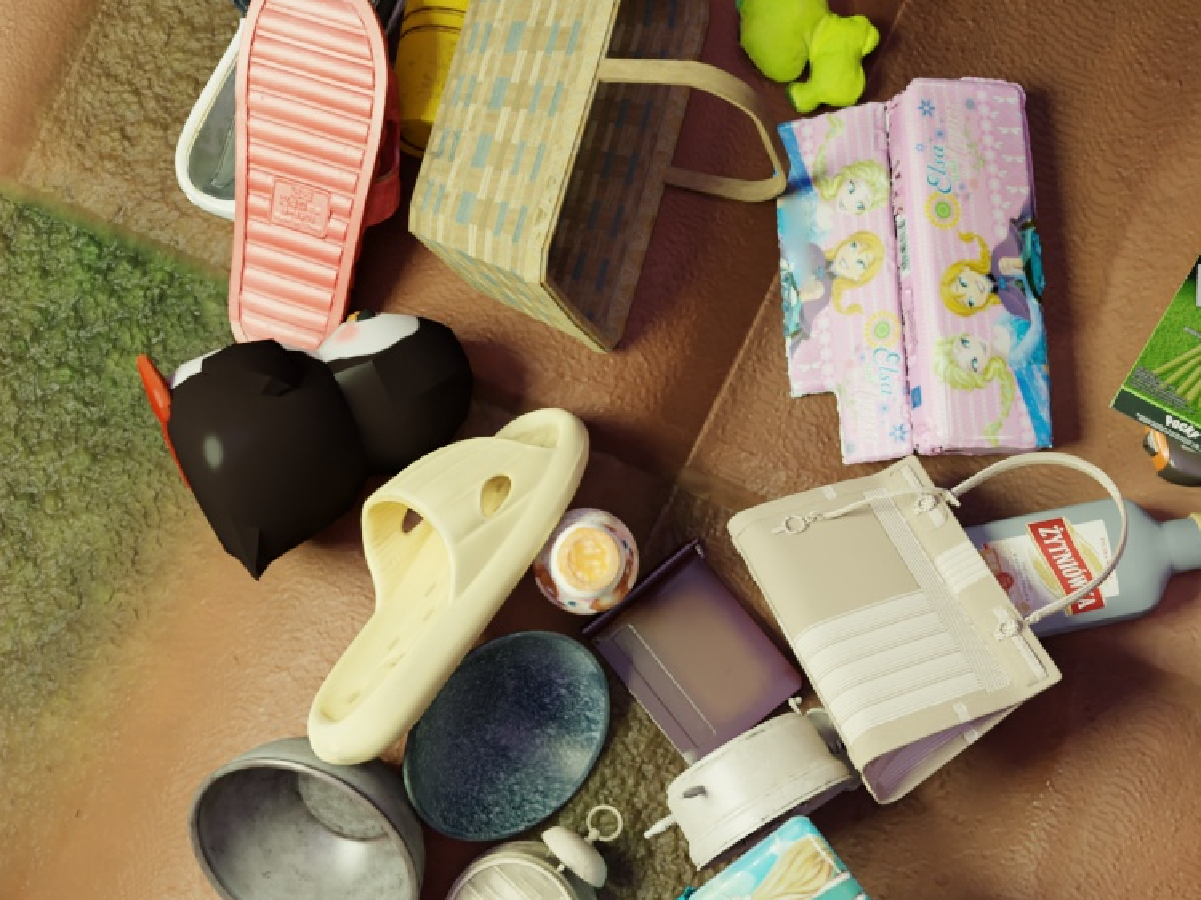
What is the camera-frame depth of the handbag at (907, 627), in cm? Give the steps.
Edge pixels: (811, 688), (1139, 511)
Real size parallel to the image plane ≈ 20.7 cm
Apparent size = √((1139 − 811)² + (688 − 511)²) = 373 px
Focal length ≈ 1470 px
Distance from the camera = focal length × real size / apparent size = 1470 × 20.7 / 373 = 81.6 cm
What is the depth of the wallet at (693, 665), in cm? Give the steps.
Edge pixels: (642, 579), (756, 726)
Real size parallel to the image plane ≈ 11.4 cm
Apparent size = √((756 − 642)² + (726 − 579)²) = 186 px
Distance from the camera = focal length × real size / apparent size = 1470 × 11.4 / 186 = 90.1 cm
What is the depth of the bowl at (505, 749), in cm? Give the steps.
Edge pixels: (509, 634), (507, 839)
Real size parallel to the image plane ≈ 12.2 cm
Apparent size = √((509 − 507)² + (839 − 634)²) = 205 px
Distance from the camera = focal length × real size / apparent size = 1470 × 12.2 / 205 = 87.5 cm
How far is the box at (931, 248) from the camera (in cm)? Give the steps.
Edge pixels: (918, 78), (921, 455)
Real size parallel to the image plane ≈ 22.7 cm
Apparent size = √((921 − 918)² + (455 − 78)²) = 377 px
Distance from the camera = focal length × real size / apparent size = 1470 × 22.7 / 377 = 88.5 cm
